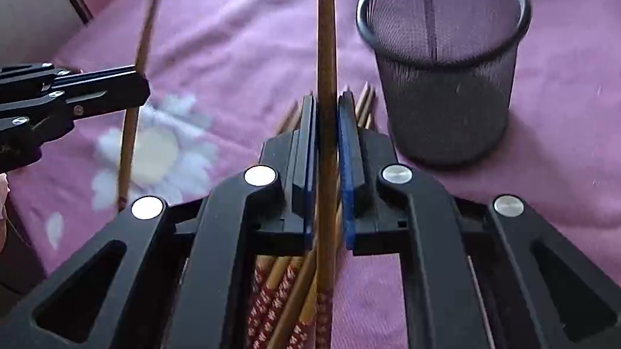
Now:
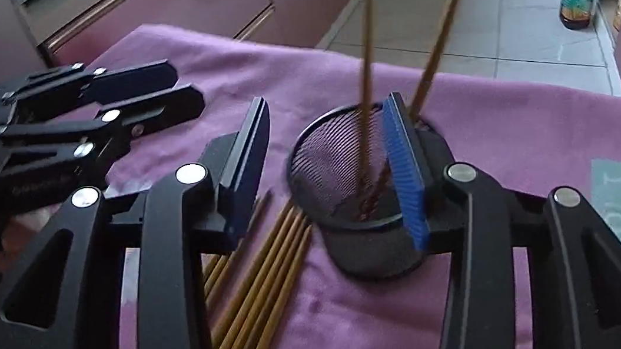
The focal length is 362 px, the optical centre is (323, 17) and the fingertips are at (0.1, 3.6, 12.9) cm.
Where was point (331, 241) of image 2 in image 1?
[403, 93]
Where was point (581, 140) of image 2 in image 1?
out of view
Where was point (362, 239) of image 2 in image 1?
[439, 82]
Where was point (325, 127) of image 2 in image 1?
out of view
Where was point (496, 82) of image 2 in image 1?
out of view
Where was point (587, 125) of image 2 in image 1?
out of view
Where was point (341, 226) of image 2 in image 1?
[418, 62]
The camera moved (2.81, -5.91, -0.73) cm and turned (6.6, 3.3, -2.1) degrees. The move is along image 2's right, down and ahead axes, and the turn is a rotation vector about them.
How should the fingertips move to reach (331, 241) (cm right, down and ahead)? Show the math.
Same point in image 1: (403, 93)
Lens distortion: too large to triangulate
Depth by eye ≈ 17.7 cm
Right of the camera ≈ 0.5 cm
Down from the camera ≈ 12.7 cm
Offset = (right, down, depth) − fingertips = (0.5, 12.7, 17.7) − (0.1, 3.6, 12.9) = (0.4, 9.1, 4.8) cm
Between the fingers? no
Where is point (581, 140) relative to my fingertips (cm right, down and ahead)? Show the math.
Same point in image 1: out of view, so can't triangulate
Depth by eye ≈ 23.4 cm
Right of the camera ≈ 21.7 cm
Down from the camera ≈ 10.3 cm
Offset = (right, down, depth) − fingertips = (21.7, 10.3, 23.4) − (0.1, 3.6, 12.9) = (21.6, 6.7, 10.5) cm
Between the fingers? no
